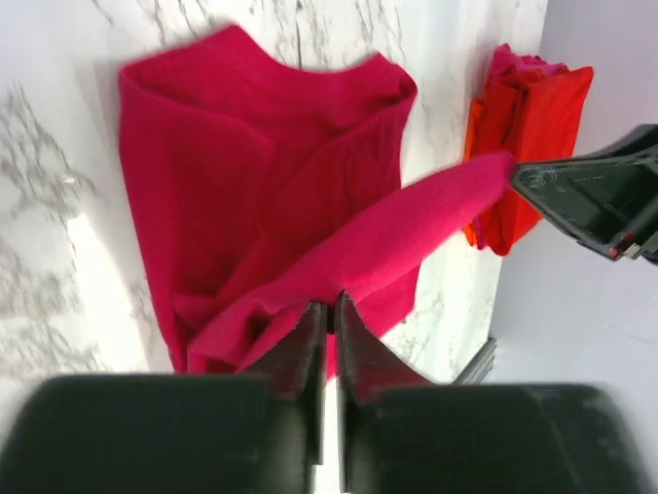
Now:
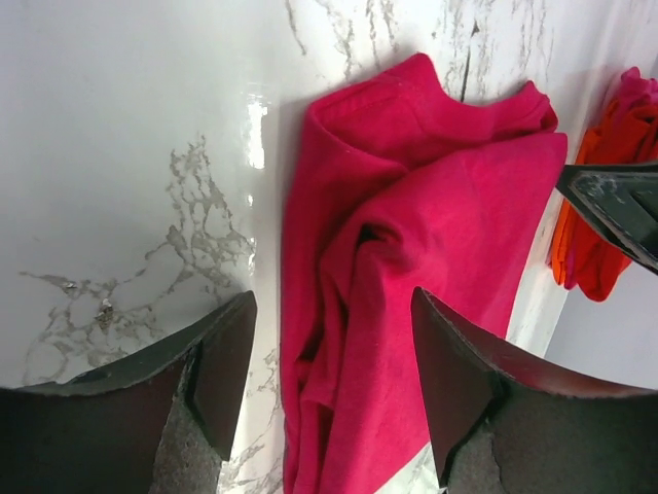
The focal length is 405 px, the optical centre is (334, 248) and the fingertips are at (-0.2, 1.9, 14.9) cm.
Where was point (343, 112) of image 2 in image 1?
[159, 73]
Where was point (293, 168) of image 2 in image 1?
[120, 117]
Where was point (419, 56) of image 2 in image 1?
[232, 28]
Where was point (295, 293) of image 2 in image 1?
[156, 235]
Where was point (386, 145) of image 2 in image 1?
[212, 100]
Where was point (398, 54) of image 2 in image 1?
[215, 26]
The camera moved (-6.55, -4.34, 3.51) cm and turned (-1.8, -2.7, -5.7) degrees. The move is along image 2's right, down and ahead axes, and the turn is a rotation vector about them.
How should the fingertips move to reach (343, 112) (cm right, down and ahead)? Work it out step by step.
In image 1: (159, 73)
Lens distortion: small
Corrected for the turn = (159, 73) rotated by (1.8, 2.7, 5.7) degrees = (197, 45)
Disparity in x = 197 - 343 = -146 px
Pixels from centre = 197 - 334 = -137 px
Depth = (focal length * move right - pixels from centre * move ahead) / disparity = (405 * (-6.55) - (-137) * 3.51) / (-146) = (-2652.75 - (-480.87)) / (-146) = -2171.88 / (-146) = 14.9 cm
Right of the camera = (x - centre x) * depth / focal length = (343 - 334) * 14.9 / 405 = 0.3 cm
Down from the camera = (y - centre y) * depth / focal length = (112 - 248) * 14.9 / 405 = -5.0 cm
Offset = (right, down, depth) - fingertips = (0.3, -5.0, 14.9) - (-0.2, 1.9, 14.9) = (0.5, -6.9, 0.0) cm
Between the fingers? no
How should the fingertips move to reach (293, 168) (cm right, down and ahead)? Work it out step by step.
In image 1: (120, 117)
Lens distortion: small
Corrected for the turn = (120, 117) rotated by (1.8, 2.7, 5.7) degrees = (156, 86)
Disparity in x = 156 - 293 = -137 px
Pixels from centre = 156 - 334 = -178 px
Depth = (focal length * move right - pixels from centre * move ahead) / disparity = (405 * (-6.55) - (-178) * 3.51) / (-137) = (-2652.75 - (-624.78)) / (-137) = -2027.97 / (-137) = 14.8 cm
Right of the camera = (x - centre x) * depth / focal length = (293 - 334) * 14.8 / 405 = -1.5 cm
Down from the camera = (y - centre y) * depth / focal length = (168 - 248) * 14.8 / 405 = -2.9 cm
Offset = (right, down, depth) - fingertips = (-1.5, -2.9, 14.8) - (-0.2, 1.9, 14.9) = (-1.3, -4.8, -0.1) cm
Between the fingers? no
